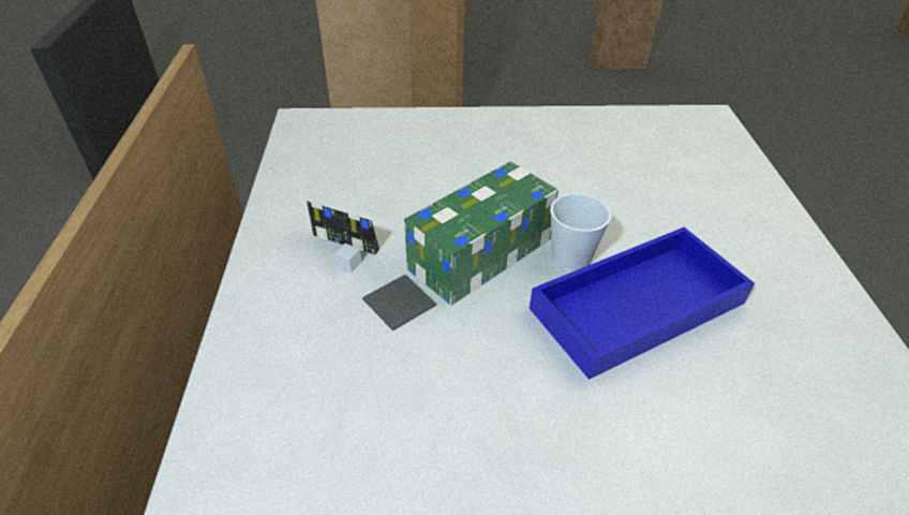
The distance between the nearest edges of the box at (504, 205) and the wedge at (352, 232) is 5.8 centimetres.
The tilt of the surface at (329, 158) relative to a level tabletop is 0 degrees.
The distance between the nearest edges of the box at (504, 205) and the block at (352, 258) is 7.0 centimetres.
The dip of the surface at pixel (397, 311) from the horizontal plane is 0 degrees.
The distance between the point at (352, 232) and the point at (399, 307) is 14.8 centimetres.
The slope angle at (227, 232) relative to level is 90 degrees.
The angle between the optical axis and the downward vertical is 47 degrees.
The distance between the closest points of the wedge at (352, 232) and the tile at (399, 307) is 6.4 centimetres.
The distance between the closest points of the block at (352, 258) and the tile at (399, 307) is 5.4 centimetres.
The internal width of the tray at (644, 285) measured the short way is 11.8 centimetres.
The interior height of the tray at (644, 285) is 3.3 centimetres.
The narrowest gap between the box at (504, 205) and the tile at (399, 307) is 1.0 centimetres.
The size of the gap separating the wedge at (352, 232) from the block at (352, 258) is 1.9 centimetres.
